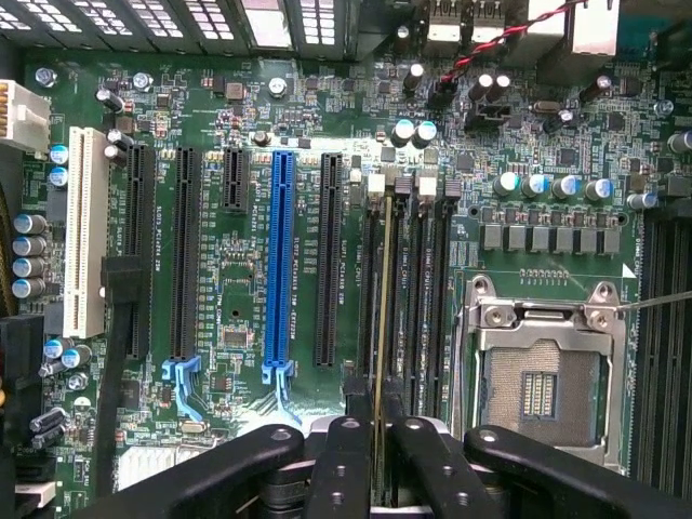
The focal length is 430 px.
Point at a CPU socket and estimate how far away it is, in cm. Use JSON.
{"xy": [540, 378], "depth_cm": 18.7}
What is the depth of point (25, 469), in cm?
18.2
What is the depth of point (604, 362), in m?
0.188
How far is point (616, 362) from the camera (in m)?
0.188
